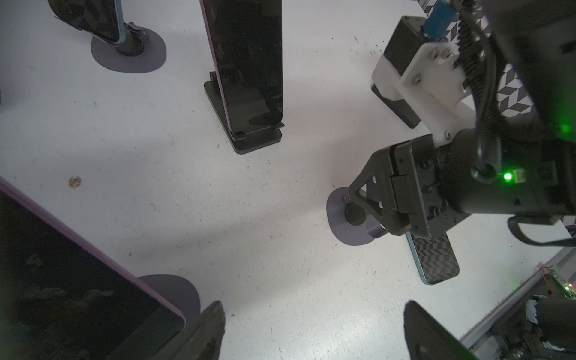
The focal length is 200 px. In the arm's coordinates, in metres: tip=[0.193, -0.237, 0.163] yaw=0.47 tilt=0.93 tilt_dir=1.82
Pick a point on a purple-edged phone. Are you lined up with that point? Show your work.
Purple-edged phone: pixel (79, 309)
Spot straight below the gripper: (269, 302)
Offset right in the picture: about -0.116 m
Offset up in the picture: about 0.002 m
Picture right, in the arm's axes = (cos(yaw), sin(yaw)) = (cos(0.47), sin(0.47)) = (0.892, 0.453)
Picture up, in the arm's axes = (-sin(yaw), cos(yaw)) = (-0.453, 0.892)
Move = offset right * picture right + offset up * picture up = -0.116 * (0.892, 0.453) + 0.002 * (-0.453, 0.892) = (-0.104, -0.051) m
Goal = tip + move = (0.193, -0.237) + (-0.104, -0.051) = (0.089, -0.288) m
Distance to move = sqrt((-0.104)^2 + (-0.051)^2) = 0.116 m
Lined up (within 0.02 m)? 0.116 >= 0.02, so no
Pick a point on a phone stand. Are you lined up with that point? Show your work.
Phone stand: pixel (139, 55)
Spot straight below the gripper: (269, 302)
Offset right in the picture: about -0.202 m
Offset up in the picture: about 0.288 m
Picture right, in the arm's axes = (cos(yaw), sin(yaw)) = (cos(0.47), sin(0.47)) = (0.892, 0.453)
Picture up, in the arm's axes = (-sin(yaw), cos(yaw)) = (-0.453, 0.892)
Move = offset right * picture right + offset up * picture up = -0.202 * (0.892, 0.453) + 0.288 * (-0.453, 0.892) = (-0.311, 0.165) m
Goal = tip + move = (0.193, -0.237) + (-0.311, 0.165) = (-0.118, -0.072) m
Distance to move = sqrt((-0.311)^2 + 0.165^2) = 0.352 m
Lined up (within 0.02 m)? 0.352 >= 0.02, so no
